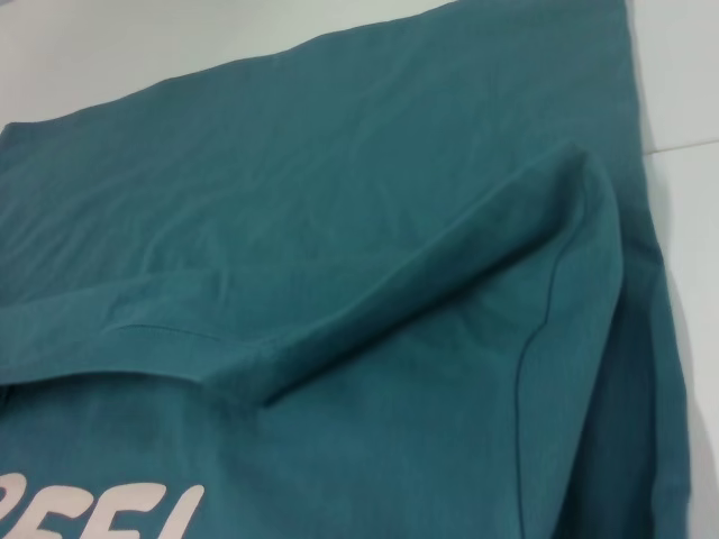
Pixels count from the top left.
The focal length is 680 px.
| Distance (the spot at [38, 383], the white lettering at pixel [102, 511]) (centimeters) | 10.9 |
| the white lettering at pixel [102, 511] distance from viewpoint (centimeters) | 30.0 |
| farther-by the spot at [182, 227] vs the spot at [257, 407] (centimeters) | 12.4 |
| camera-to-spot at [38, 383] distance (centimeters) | 37.7 |
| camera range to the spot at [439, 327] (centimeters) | 30.0 |
